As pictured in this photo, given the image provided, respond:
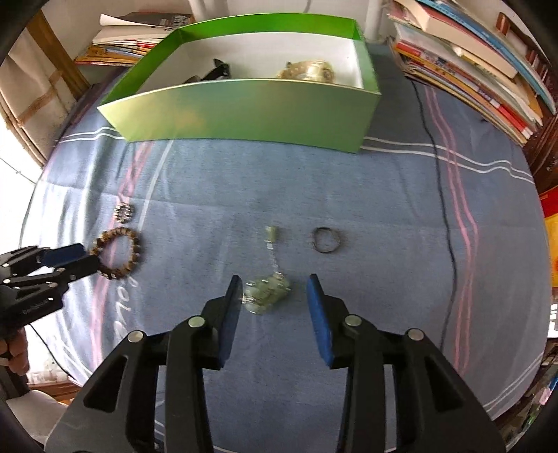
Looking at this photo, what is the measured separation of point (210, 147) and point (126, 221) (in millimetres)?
116

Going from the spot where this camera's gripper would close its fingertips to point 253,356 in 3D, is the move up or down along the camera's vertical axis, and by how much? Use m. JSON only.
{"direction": "down", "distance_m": 0.060}

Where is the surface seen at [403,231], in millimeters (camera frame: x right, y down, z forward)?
(106, 4, 157)

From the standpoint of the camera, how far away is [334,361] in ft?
0.196

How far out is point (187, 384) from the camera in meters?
0.045

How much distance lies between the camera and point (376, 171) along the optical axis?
0.176 m

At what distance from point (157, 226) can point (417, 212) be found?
0.236m

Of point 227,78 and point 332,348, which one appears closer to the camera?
point 332,348

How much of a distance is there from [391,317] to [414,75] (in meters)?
0.314

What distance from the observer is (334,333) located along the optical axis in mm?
70

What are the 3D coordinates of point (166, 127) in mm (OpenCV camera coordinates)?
(-115, -105, 187)

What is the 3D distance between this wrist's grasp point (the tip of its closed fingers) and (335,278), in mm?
48

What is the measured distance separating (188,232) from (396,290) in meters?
0.176

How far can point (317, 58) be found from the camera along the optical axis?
23.9cm

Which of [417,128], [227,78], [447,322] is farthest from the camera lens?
[227,78]

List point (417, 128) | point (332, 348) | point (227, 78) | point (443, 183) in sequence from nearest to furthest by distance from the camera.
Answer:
point (332, 348) → point (443, 183) → point (417, 128) → point (227, 78)

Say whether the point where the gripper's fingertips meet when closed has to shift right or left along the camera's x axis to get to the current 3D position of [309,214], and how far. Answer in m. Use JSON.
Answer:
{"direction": "right", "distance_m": 0.025}

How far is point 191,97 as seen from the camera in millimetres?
145

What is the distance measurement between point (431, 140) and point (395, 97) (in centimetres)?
7.4

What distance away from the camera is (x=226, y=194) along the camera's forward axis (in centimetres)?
18.0

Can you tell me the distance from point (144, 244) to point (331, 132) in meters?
0.193

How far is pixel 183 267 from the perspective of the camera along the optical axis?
0.535 ft

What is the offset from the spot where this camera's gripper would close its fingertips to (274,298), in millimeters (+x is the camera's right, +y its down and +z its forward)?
(-2, 13, 13)

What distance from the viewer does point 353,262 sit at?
0.505ft

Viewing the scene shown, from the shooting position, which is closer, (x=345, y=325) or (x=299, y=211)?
(x=345, y=325)

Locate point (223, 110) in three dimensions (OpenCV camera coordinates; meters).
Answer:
(-0.044, -0.098, 0.159)

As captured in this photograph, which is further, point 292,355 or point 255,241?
point 255,241
